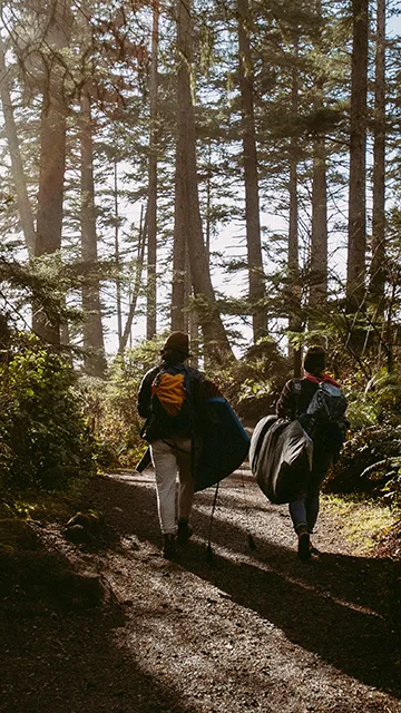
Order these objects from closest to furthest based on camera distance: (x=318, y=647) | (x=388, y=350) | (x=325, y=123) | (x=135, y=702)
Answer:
(x=135, y=702), (x=318, y=647), (x=388, y=350), (x=325, y=123)

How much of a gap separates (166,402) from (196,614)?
6.60 ft

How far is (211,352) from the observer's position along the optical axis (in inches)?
645

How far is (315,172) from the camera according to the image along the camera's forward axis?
2592 centimetres

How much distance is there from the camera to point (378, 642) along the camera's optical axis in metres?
4.00

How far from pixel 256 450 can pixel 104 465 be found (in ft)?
17.5

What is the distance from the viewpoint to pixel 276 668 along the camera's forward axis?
367cm

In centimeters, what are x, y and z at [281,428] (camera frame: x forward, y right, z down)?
(592, 80, 71)

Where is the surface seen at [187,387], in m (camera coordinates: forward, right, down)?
(5.92, -0.13, 0.30)

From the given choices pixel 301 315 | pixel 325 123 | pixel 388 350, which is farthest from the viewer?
pixel 325 123

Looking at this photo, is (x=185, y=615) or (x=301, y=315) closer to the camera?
(x=185, y=615)

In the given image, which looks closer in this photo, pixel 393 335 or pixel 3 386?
pixel 3 386

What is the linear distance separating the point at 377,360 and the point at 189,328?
23.8 metres

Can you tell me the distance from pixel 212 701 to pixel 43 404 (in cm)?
503

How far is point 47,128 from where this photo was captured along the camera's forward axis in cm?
1430

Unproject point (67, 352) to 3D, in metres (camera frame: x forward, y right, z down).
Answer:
(9.09, -2.02, -0.06)

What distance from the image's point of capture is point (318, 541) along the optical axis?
6453 mm

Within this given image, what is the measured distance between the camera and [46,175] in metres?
14.4

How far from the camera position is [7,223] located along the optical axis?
29.6 metres

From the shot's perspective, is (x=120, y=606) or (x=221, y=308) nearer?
(x=120, y=606)

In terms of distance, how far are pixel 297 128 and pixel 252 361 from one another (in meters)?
6.26

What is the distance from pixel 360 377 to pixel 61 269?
5.10 metres

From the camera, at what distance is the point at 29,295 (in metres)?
7.46
